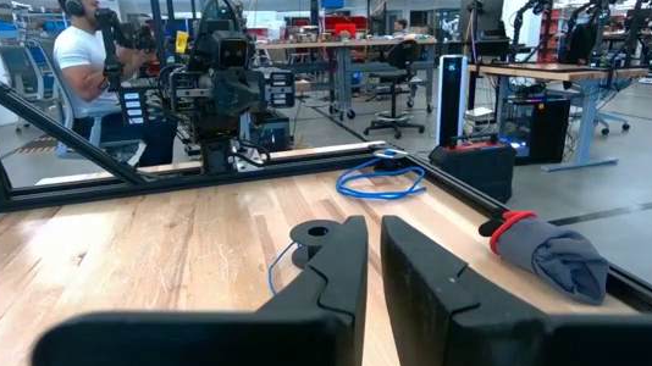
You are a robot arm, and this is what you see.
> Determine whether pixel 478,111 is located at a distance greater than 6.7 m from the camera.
No
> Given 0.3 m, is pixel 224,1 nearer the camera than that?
No
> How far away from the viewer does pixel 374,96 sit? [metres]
Maybe 5.65 m.
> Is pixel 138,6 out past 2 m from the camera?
Yes
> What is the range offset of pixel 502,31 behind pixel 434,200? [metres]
by 3.30 m
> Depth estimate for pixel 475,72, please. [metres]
Roughly 3.44 m from the viewpoint.
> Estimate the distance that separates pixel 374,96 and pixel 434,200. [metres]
My estimate is 5.23 m.
